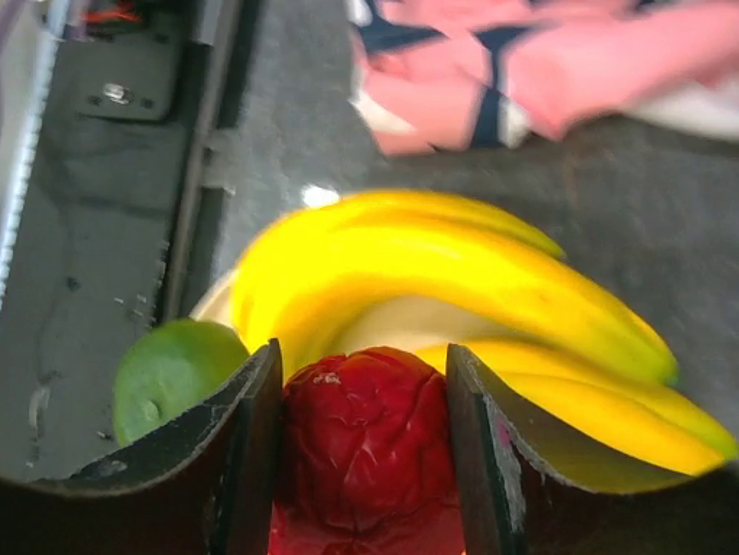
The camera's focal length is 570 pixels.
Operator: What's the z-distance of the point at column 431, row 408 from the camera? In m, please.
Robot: Depth: 0.132 metres.
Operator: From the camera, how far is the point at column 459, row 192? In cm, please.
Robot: 27.9 centimetres.
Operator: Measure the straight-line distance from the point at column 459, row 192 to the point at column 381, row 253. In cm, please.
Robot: Just about 9.5 centimetres.
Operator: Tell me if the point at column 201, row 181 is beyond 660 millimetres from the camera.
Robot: nope
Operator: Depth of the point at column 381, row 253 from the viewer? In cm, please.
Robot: It's about 19.9 centimetres away.
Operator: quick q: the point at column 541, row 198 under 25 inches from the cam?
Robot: yep
